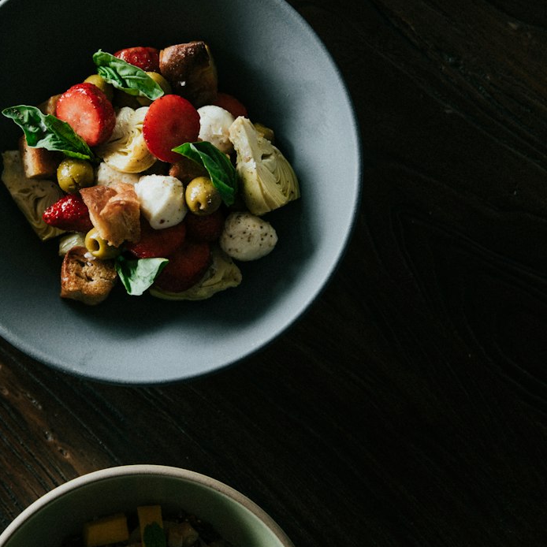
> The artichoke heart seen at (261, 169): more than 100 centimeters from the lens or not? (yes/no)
No
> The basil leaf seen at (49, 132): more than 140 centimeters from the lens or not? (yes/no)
No
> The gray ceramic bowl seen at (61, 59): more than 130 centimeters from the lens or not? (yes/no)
No
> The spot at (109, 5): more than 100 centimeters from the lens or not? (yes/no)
No
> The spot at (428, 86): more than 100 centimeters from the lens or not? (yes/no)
No
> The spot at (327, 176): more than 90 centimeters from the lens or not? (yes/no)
No
